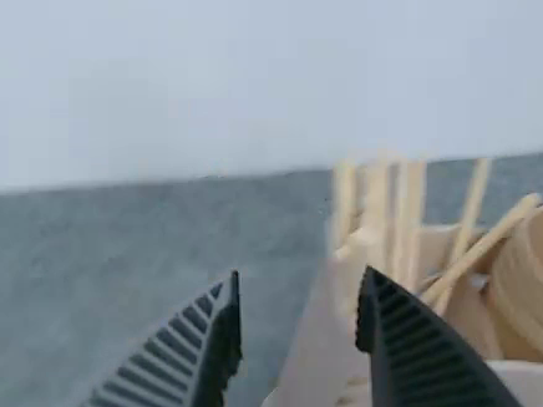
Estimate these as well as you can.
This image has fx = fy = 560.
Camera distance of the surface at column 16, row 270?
0.386 meters
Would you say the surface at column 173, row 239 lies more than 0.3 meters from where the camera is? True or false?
true
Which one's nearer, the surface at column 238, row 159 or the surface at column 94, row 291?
the surface at column 94, row 291
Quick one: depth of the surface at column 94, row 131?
0.428 meters
